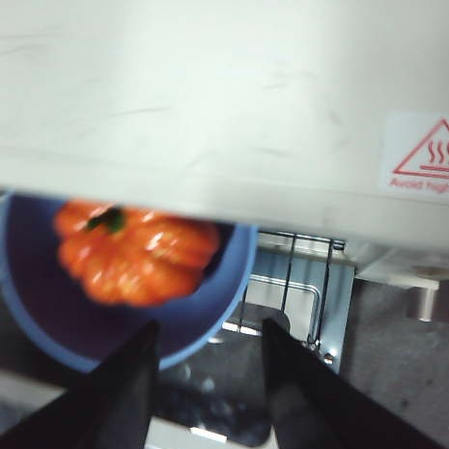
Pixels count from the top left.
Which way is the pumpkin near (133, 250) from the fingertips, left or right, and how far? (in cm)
3.6cm left
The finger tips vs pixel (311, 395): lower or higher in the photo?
higher
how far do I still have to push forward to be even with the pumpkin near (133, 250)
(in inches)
3.2in
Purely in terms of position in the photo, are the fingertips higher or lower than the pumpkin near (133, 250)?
lower
